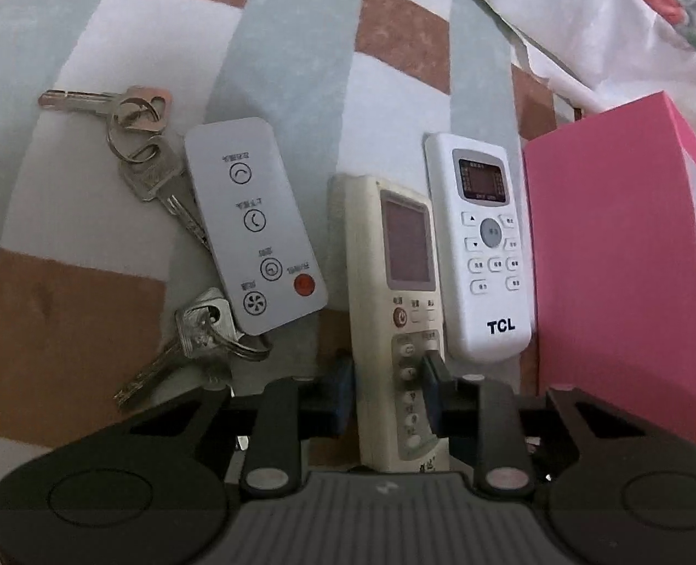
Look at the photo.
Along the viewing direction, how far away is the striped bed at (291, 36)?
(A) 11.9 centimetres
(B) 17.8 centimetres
B

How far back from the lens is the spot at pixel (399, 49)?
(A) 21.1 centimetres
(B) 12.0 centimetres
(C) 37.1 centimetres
A

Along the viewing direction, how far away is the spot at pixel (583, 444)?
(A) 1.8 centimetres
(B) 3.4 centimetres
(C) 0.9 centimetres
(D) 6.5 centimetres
D

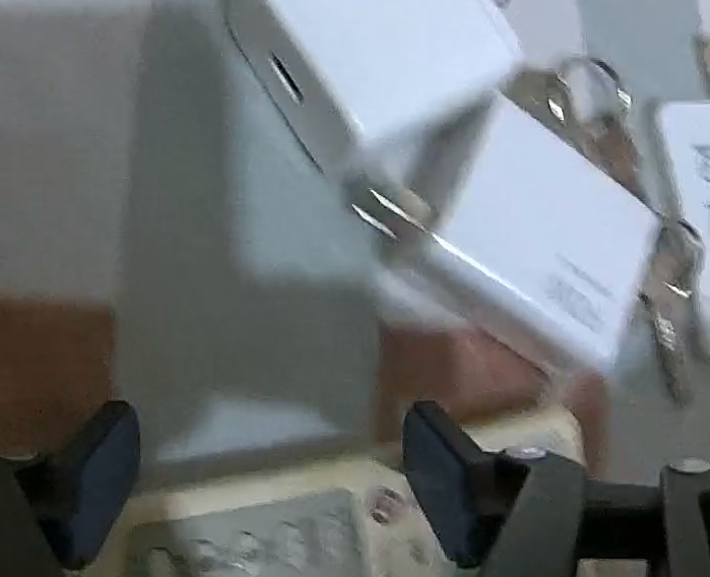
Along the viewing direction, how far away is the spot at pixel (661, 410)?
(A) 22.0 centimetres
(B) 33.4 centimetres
A

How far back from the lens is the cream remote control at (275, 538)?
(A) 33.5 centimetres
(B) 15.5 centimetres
B

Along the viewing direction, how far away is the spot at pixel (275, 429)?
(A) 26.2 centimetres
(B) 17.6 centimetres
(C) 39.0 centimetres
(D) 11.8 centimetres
B

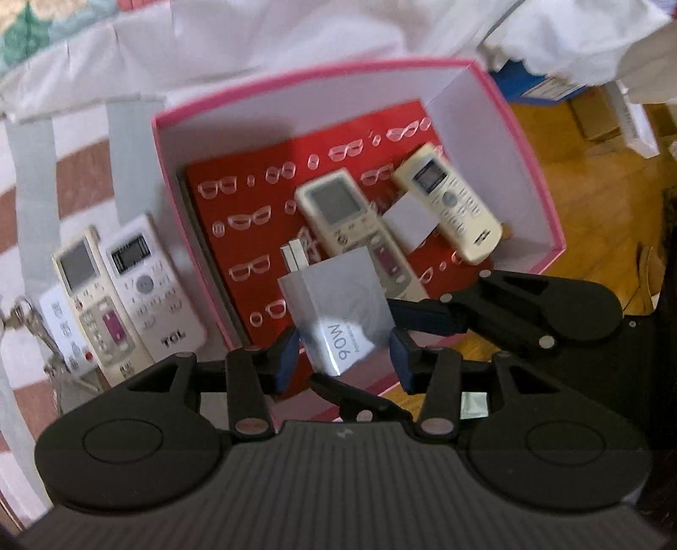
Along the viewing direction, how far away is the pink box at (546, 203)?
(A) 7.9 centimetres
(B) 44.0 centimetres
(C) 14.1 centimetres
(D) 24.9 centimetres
D

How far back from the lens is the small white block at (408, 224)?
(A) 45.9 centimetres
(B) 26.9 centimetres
B

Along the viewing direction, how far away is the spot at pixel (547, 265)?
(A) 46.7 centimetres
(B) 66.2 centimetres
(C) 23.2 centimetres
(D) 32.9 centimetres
C

